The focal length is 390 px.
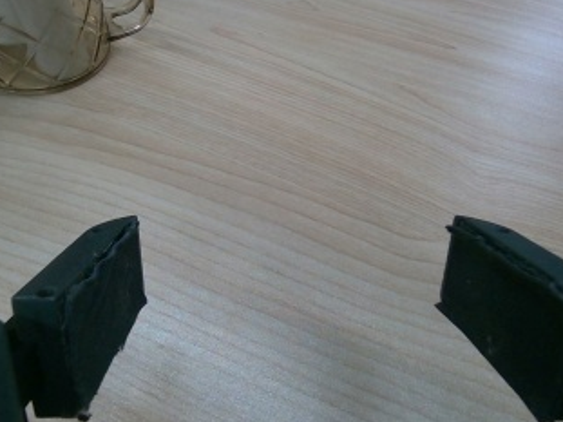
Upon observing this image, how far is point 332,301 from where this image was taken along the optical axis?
144mm

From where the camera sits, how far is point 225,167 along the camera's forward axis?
0.174 m

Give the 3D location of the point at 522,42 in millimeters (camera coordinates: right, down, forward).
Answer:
(157, -110, 265)

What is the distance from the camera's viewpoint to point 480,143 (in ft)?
0.665

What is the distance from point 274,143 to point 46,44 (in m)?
0.114

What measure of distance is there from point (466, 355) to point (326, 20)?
21.2 centimetres

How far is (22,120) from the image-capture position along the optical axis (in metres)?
0.177

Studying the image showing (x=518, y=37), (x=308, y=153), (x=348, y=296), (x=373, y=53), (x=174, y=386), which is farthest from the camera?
(x=518, y=37)

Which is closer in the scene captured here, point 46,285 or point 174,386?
point 46,285

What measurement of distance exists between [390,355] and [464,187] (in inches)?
3.55

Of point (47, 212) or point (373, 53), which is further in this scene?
point (373, 53)

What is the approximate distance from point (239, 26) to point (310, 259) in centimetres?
16.3

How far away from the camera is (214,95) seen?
202 millimetres

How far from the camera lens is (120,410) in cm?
11.5

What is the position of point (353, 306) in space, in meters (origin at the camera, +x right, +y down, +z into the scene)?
(0.026, 0.035, 0.144)

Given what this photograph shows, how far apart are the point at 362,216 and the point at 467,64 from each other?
14.1 cm

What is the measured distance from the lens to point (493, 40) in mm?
263

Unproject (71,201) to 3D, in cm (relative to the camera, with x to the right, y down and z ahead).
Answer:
(-8.6, -0.4, 15.5)

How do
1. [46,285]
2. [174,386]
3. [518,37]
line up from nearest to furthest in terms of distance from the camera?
[46,285] → [174,386] → [518,37]

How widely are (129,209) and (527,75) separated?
24.0 centimetres

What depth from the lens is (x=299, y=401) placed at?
0.123 m

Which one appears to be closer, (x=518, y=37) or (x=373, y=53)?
(x=373, y=53)

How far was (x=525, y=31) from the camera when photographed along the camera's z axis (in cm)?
27.4
